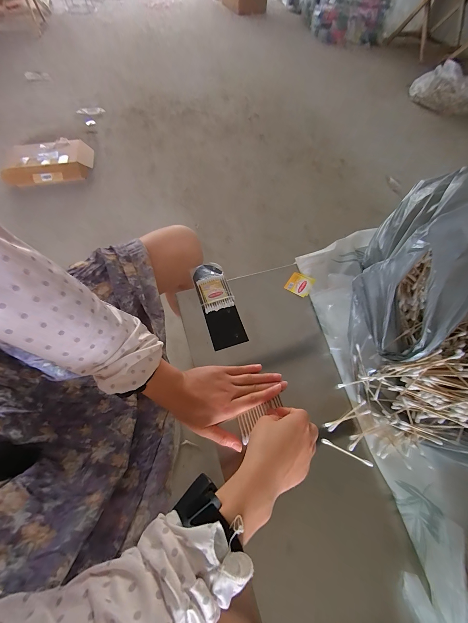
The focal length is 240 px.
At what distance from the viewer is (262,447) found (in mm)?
263

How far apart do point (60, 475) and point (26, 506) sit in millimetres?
46

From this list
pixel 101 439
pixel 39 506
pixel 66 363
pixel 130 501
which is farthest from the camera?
pixel 101 439

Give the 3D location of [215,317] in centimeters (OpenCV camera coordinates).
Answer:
(-3.4, 1.1, 43.8)

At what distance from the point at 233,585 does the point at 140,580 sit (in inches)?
2.69

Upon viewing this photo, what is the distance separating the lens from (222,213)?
135.9cm

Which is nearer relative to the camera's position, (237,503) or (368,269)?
(237,503)

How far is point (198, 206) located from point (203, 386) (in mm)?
1271

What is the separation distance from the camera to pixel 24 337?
0.682 ft

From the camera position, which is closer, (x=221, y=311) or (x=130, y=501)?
(x=130, y=501)

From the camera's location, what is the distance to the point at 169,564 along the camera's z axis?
0.572 feet

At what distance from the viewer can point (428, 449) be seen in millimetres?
332

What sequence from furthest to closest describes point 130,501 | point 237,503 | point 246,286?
point 246,286 → point 130,501 → point 237,503

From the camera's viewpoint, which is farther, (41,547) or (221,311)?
(221,311)

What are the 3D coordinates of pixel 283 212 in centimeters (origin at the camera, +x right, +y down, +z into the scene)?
(28.0, -56.5, 139.1)

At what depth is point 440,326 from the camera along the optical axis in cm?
30.8

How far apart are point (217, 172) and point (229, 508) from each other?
1618mm

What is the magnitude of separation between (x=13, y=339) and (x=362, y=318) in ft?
1.416

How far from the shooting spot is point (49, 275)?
221 mm

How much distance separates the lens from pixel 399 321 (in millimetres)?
387

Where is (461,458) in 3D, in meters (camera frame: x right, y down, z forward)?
(0.288, 0.187, 0.309)

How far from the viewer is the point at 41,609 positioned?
0.527ft
